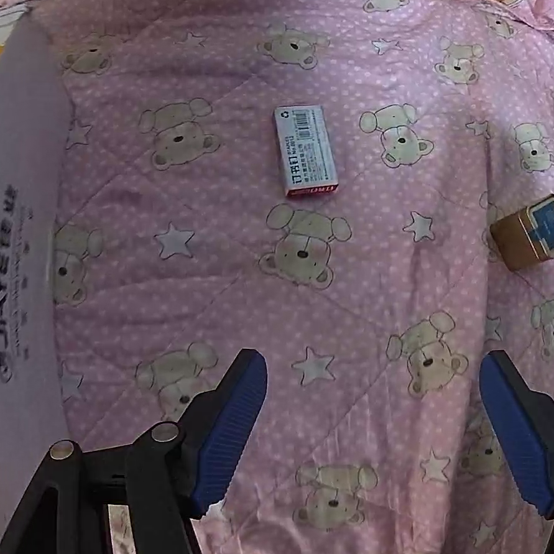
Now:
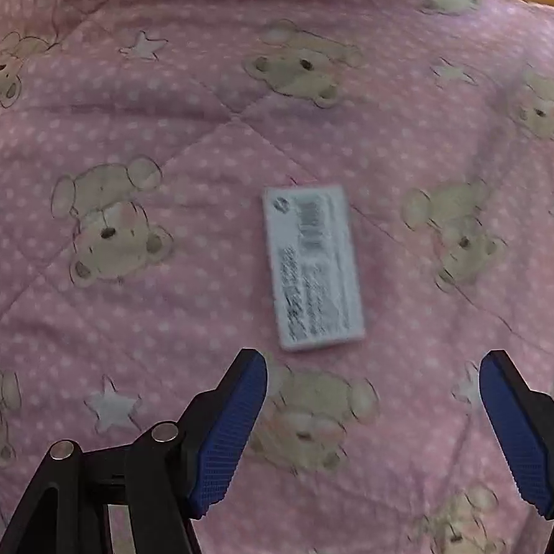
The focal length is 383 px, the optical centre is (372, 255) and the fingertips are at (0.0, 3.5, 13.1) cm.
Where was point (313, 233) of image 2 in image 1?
[304, 128]
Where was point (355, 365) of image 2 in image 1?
[334, 209]
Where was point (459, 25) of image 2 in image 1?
[392, 17]
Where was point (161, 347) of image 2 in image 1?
[211, 199]
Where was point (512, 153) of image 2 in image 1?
[434, 92]
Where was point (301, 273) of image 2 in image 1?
[298, 149]
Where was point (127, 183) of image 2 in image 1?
[190, 112]
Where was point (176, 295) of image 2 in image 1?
[223, 167]
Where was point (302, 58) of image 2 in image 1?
[292, 42]
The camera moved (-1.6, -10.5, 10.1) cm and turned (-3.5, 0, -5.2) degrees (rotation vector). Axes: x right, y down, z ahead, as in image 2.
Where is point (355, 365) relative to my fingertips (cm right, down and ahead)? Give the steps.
Same point in image 1: (334, 209)
Lens distortion: small
Corrected for the turn = (334, 209) rotated by (3.5, 0, 5.2) degrees = (339, 182)
Disparity in y = 182 - 365 = -183 px
Pixels from centre = 182 - 255 = -73 px
Depth = (focal length · move down - pixels from centre · move ahead) / disparity = (383 · (-10.5) - (-73) · 10.1) / (-183) = (-4021.5 - (-737.3)) / (-183) = -3284.2 / (-183) = 17.9 cm
Right of the camera ≈ -0.8 cm
Down from the camera ≈ 5.3 cm
Offset = (right, down, depth) - fingertips = (-0.8, 5.3, 17.9) - (0.0, 3.5, 13.1) = (-0.8, 1.8, 4.8) cm
Between the fingers? no
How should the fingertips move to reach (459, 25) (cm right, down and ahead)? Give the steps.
Same point in image 1: (392, 17)
Lens distortion: too large to triangulate
Estimated depth ≈ 21.8 cm
Right of the camera ≈ 5.8 cm
Down from the camera ≈ -15.4 cm
Offset = (right, down, depth) - fingertips = (5.8, -15.4, 21.8) - (0.0, 3.5, 13.1) = (5.8, -18.9, 8.7) cm
Between the fingers? no
